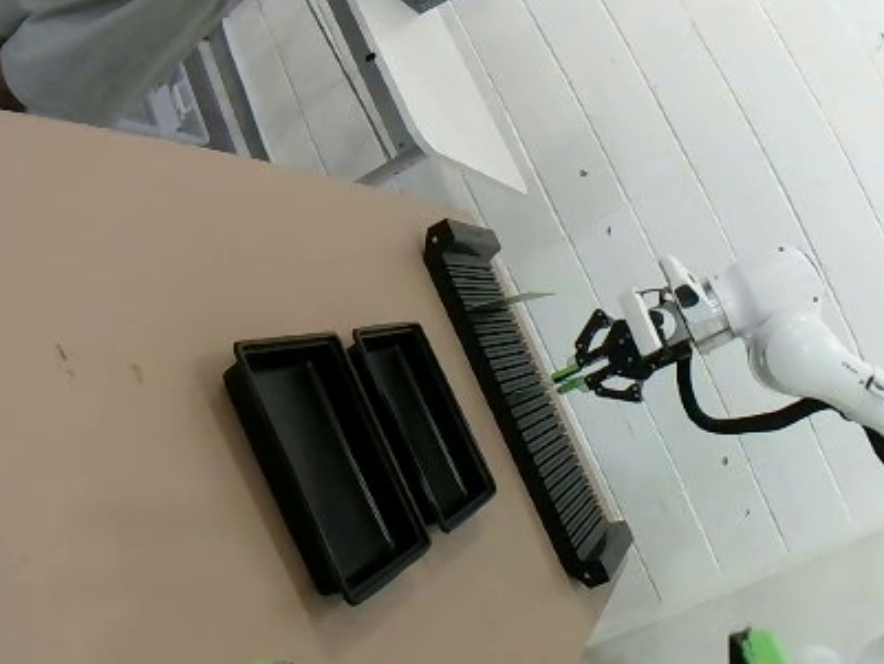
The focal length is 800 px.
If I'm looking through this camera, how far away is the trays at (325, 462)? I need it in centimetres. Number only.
58.9
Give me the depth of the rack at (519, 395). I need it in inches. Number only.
39.0
